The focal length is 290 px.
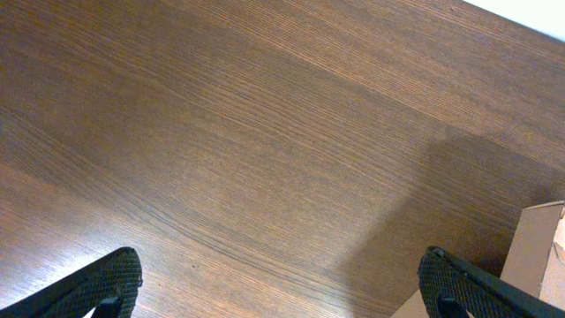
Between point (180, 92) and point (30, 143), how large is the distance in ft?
0.68

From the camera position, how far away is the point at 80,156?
36.5cm

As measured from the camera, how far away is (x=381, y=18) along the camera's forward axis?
363 millimetres

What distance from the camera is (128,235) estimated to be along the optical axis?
1.197 ft

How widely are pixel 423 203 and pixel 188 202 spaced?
298 millimetres

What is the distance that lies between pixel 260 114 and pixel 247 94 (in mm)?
30

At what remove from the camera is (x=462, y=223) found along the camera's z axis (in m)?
0.36

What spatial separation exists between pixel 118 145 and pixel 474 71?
464 millimetres

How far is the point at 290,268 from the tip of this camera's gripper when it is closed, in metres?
0.29

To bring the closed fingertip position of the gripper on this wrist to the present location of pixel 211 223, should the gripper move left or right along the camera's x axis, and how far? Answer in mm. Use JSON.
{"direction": "left", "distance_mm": 91}

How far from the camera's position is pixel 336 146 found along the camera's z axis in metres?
0.36

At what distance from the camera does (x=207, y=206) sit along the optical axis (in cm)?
36.4

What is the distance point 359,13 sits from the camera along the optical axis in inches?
14.28

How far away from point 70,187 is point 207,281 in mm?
214

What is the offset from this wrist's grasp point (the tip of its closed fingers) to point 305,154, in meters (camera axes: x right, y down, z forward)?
(0.029, -0.041, 0.268)

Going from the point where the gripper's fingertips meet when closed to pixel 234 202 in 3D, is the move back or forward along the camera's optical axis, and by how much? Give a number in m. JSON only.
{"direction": "forward", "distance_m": 0.268}

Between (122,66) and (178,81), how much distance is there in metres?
0.08

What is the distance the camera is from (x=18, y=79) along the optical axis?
0.37 meters

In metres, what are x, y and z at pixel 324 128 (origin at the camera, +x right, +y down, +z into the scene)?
(0.052, -0.039, 0.363)

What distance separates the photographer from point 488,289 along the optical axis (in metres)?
0.07

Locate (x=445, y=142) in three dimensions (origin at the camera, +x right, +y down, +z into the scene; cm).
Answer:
(20.5, -2.2, 36.2)

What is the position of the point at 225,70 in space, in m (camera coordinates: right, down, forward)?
(-0.074, -0.114, 0.364)
